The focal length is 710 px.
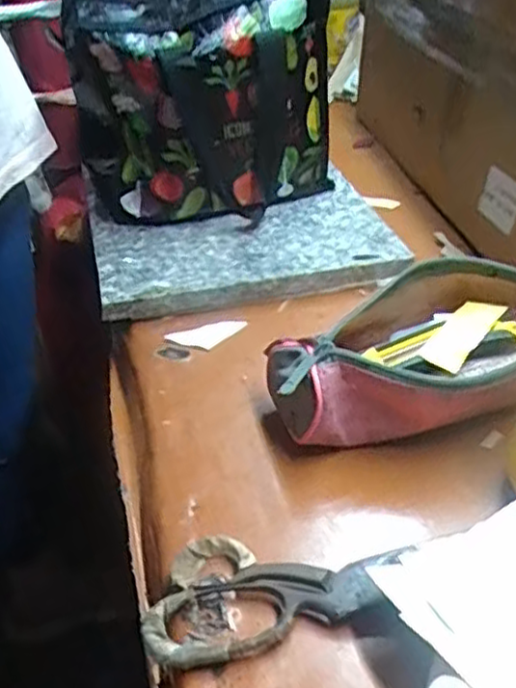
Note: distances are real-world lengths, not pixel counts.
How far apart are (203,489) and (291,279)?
0.713ft

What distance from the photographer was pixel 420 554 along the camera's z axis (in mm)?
364

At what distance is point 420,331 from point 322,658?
22.3 cm

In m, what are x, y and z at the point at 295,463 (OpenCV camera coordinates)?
(0.024, 0.076, 0.452)

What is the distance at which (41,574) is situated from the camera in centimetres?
98.5

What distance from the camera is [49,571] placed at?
0.98 m

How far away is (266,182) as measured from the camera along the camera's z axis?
2.120 ft

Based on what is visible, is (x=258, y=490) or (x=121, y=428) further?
(x=121, y=428)

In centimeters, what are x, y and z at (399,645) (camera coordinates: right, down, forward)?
(6.9, 14.7, 34.7)

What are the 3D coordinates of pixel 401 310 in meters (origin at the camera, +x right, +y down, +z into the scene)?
(0.099, -0.023, 0.495)

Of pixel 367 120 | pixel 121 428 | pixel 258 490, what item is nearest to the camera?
pixel 258 490

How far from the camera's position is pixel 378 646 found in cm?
35.3

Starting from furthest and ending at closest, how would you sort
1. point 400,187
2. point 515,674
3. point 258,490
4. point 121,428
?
point 400,187, point 121,428, point 258,490, point 515,674

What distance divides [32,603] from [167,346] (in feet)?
2.06

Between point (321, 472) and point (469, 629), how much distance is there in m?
0.15

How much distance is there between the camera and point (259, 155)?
2.059ft

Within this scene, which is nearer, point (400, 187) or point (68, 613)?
point (400, 187)

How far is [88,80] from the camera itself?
0.63 metres

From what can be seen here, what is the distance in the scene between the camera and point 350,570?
0.37 metres

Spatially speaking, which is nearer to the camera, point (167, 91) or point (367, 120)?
point (167, 91)

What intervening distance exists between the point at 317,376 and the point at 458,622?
0.518ft

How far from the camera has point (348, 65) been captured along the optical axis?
963mm

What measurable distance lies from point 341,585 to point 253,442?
127 mm
